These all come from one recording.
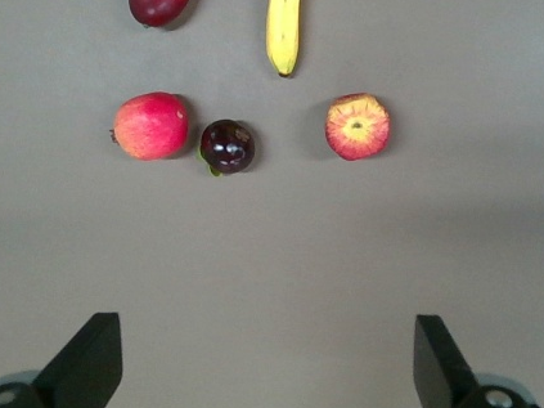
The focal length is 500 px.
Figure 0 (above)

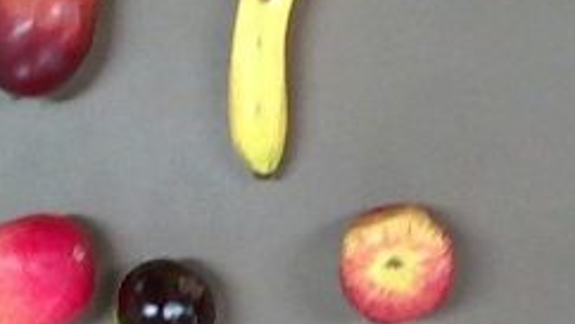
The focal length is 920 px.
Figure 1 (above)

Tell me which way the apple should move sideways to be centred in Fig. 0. Left.
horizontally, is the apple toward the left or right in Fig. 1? Right.
